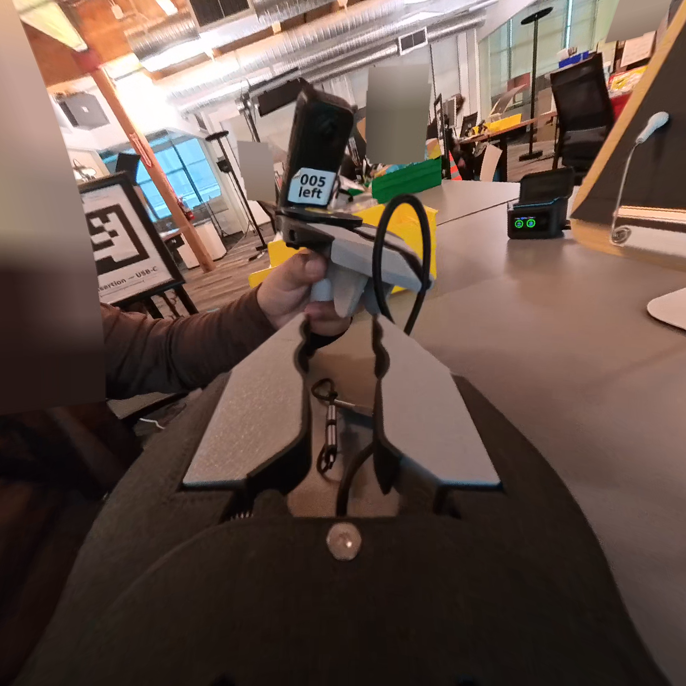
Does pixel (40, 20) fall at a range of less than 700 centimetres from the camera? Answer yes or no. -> yes
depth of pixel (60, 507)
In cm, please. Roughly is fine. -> 28 centimetres
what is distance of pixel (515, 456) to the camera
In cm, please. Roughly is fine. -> 7 centimetres
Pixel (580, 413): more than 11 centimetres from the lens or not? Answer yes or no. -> yes
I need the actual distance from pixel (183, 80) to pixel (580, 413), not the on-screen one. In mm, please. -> 7152 millimetres
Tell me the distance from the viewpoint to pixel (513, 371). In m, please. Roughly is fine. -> 0.26 metres
